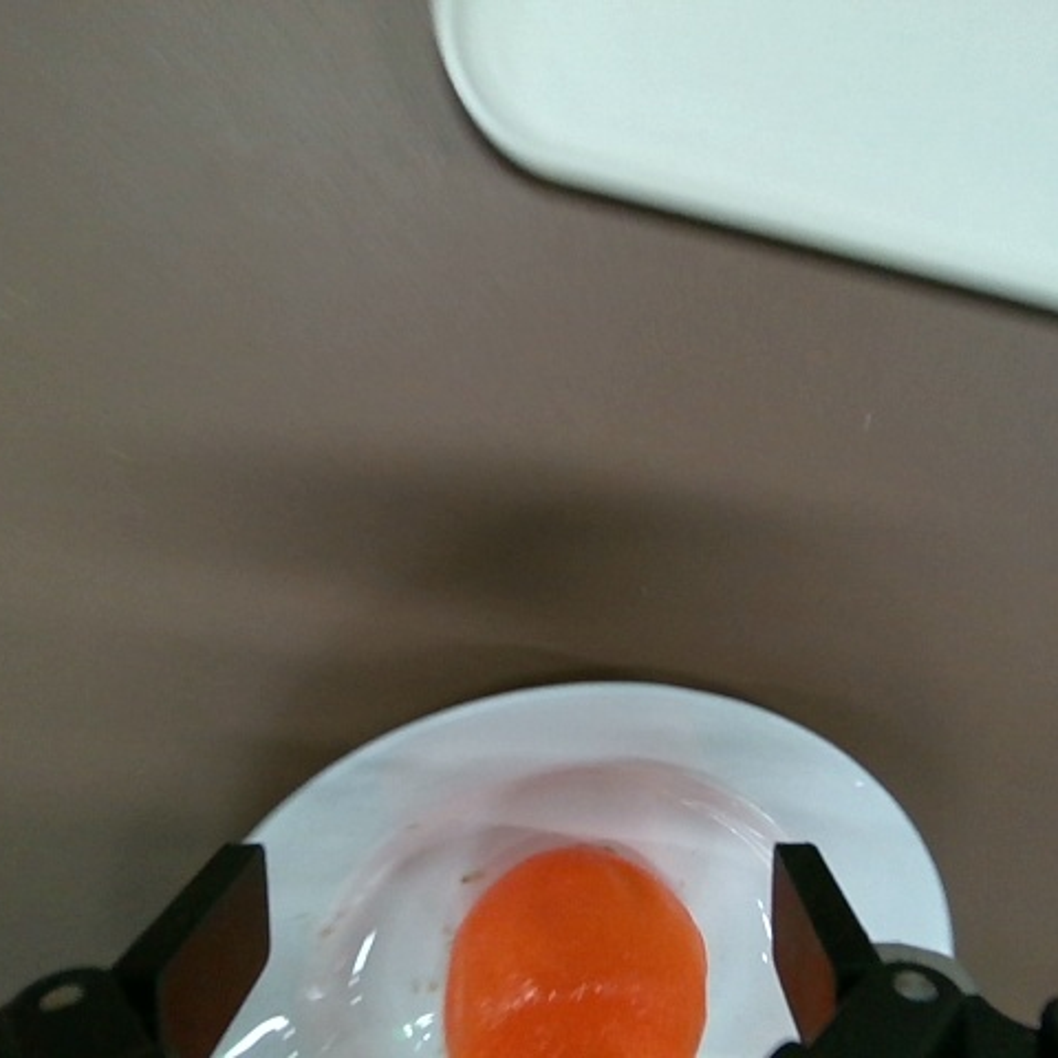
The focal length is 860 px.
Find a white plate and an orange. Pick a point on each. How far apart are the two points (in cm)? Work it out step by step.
White plate: at (693, 781), depth ~ 24.5 cm
Orange: at (576, 957), depth ~ 21.8 cm
Gap across the image ~ 5.0 cm
Depth gap = 24.5 - 21.8 = 2.7 cm
Distance = sqrt(gap across the image**2 + depth gap**2) = sqrt(5.0**2 + 2.7**2) = 5.7 cm
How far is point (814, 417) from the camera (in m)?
0.237
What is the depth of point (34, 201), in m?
0.194
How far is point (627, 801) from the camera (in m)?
0.247
